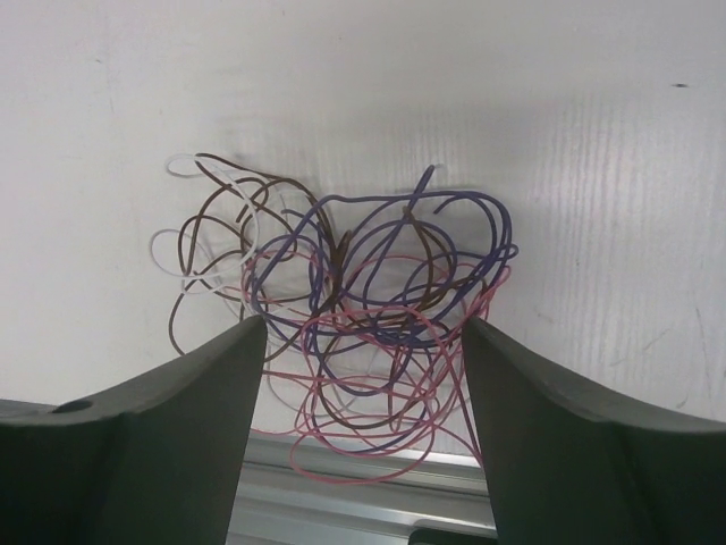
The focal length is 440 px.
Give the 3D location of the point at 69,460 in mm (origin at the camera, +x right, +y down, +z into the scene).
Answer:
(-36, 22, 53)

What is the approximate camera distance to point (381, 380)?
0.247m

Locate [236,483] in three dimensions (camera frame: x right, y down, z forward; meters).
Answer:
(-0.035, 0.056, 0.120)

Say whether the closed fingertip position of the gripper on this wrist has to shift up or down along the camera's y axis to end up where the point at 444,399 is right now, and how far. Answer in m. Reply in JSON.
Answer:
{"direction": "down", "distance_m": 0.048}

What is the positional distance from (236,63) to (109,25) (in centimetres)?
8.6

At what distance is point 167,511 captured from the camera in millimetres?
79

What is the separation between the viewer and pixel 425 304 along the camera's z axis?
22.4 centimetres

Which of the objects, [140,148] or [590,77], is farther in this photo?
[140,148]

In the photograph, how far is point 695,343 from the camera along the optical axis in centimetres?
19.8

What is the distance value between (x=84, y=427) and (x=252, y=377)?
7.7cm

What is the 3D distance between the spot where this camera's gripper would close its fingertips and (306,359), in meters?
0.114

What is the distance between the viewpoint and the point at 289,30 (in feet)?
0.726

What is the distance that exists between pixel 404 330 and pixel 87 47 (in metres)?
0.246

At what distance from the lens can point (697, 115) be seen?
0.181 meters

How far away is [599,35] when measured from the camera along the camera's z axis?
185 mm

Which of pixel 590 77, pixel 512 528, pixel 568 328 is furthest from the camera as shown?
pixel 568 328

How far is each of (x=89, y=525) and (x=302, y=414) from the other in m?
0.212

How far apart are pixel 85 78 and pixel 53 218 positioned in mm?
93

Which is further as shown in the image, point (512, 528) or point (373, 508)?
point (373, 508)

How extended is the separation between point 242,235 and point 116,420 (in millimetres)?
191

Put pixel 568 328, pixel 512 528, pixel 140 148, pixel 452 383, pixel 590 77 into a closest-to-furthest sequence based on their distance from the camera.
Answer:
pixel 512 528 → pixel 590 77 → pixel 568 328 → pixel 452 383 → pixel 140 148

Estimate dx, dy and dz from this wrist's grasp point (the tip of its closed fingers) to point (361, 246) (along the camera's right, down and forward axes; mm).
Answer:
(0, -34, 83)

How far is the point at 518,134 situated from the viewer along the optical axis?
0.201 m

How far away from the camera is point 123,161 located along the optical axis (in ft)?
0.869

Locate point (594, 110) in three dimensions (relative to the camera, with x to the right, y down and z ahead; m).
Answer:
(0.100, -0.073, 0.190)

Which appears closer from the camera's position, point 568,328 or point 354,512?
point 568,328

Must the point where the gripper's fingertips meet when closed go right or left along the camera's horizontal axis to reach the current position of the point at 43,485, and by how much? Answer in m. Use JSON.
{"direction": "left", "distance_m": 0.037}
